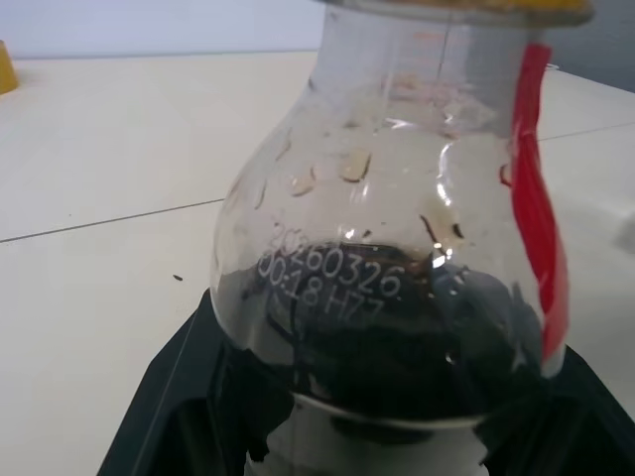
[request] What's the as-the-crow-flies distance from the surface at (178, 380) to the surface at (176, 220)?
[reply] About 7.5 in.
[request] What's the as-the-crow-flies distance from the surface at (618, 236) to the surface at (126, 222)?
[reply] About 12.5 in.
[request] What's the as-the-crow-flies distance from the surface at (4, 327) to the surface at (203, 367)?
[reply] About 6.3 in.
